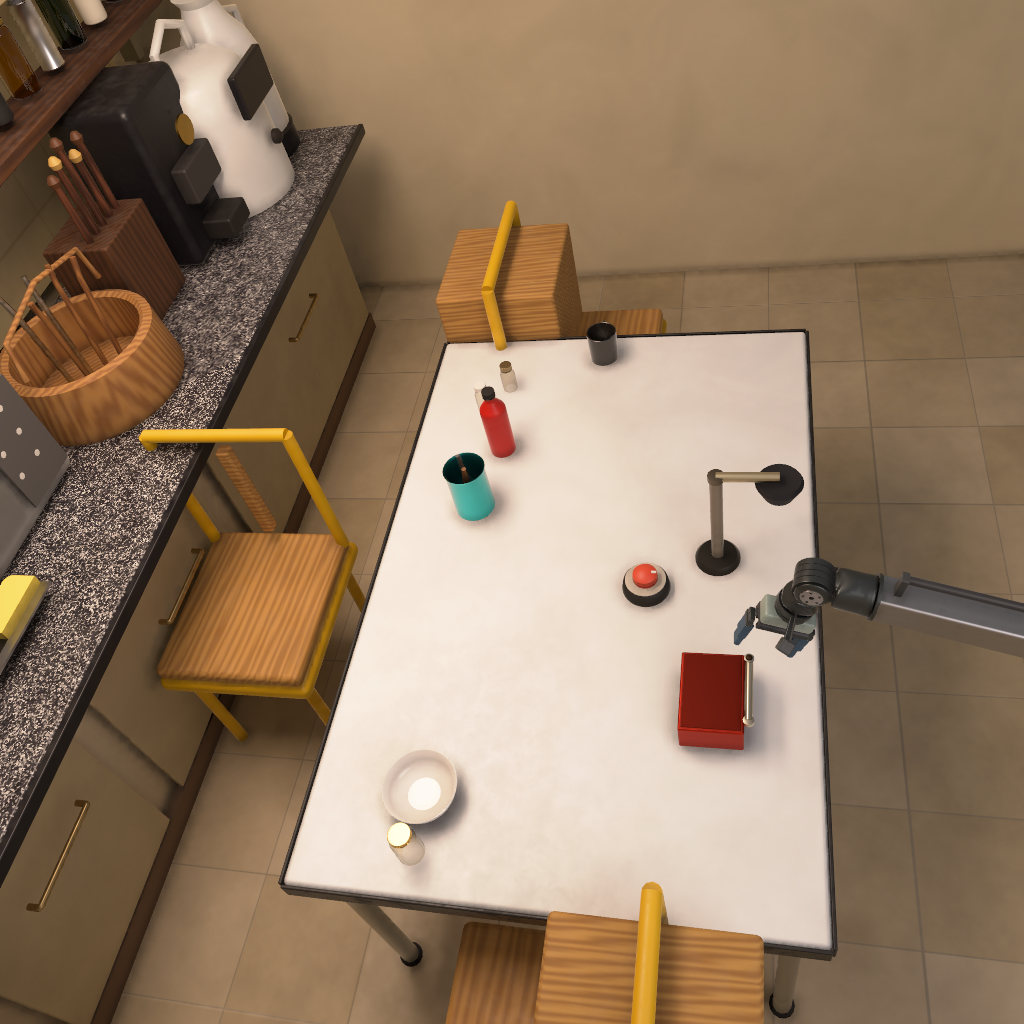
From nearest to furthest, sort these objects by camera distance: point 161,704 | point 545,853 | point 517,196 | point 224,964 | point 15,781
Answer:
point 545,853, point 15,781, point 224,964, point 161,704, point 517,196

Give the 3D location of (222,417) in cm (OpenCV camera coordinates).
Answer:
(-80.9, -26.4, 261.2)

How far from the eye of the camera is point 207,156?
3.003 meters

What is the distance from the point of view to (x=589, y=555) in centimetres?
226.7

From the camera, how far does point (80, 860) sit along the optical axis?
2.386 m

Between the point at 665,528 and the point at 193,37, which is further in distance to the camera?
the point at 193,37

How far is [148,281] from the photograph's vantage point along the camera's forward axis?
286.0cm

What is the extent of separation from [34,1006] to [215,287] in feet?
6.770

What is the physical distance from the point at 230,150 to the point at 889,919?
297.8 centimetres

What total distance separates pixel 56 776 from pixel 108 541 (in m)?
0.588

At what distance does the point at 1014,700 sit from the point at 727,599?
3.558 ft

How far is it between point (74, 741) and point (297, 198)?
1937mm

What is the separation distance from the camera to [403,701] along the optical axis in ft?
6.906

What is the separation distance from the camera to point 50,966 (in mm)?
2287

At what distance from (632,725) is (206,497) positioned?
1672 mm

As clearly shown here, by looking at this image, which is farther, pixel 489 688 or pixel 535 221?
pixel 535 221

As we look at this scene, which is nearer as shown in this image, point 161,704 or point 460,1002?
point 460,1002

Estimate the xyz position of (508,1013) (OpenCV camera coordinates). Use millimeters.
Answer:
(-7, 1010, 1881)

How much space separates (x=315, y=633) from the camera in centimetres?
259.1

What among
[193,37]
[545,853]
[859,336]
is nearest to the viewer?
[545,853]

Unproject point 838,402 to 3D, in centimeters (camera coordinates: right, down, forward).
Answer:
(119.6, -40.1, 342.3)

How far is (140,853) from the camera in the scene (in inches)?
103.30

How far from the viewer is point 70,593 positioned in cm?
227.0
